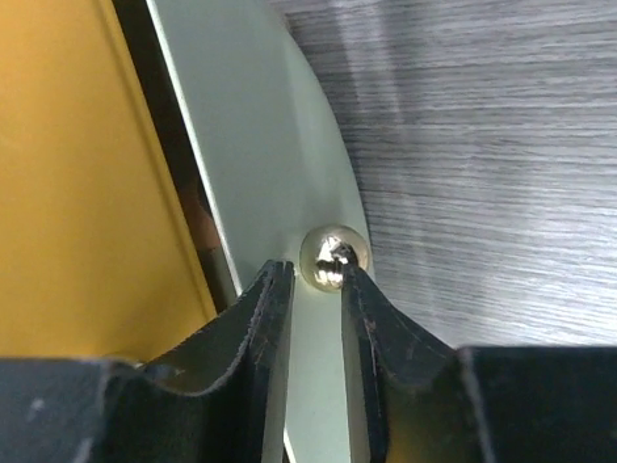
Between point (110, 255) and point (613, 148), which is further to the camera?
point (613, 148)

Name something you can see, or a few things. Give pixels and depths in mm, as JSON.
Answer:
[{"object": "bin", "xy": [261, 127], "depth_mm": 148}]

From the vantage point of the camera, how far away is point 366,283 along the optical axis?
0.124 metres

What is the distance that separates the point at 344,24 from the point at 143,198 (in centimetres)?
11.4

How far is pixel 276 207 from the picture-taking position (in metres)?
0.153

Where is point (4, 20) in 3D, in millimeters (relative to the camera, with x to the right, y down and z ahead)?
(-62, -43, 105)

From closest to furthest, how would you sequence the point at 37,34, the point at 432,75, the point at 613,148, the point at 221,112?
the point at 37,34
the point at 221,112
the point at 613,148
the point at 432,75

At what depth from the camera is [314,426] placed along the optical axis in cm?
16.5

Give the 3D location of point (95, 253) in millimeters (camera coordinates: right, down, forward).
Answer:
(-48, 5, 118)

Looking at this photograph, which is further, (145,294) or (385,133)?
(385,133)

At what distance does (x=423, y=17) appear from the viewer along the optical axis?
0.180 metres

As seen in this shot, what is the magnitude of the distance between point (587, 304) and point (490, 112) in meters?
0.081

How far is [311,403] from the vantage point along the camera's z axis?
0.164 metres

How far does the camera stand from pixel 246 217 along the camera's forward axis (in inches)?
5.64

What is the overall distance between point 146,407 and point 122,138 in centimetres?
9.8

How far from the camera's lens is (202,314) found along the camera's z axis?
0.144 metres

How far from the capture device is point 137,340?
0.411ft

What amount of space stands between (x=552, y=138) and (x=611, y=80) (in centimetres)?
2.5
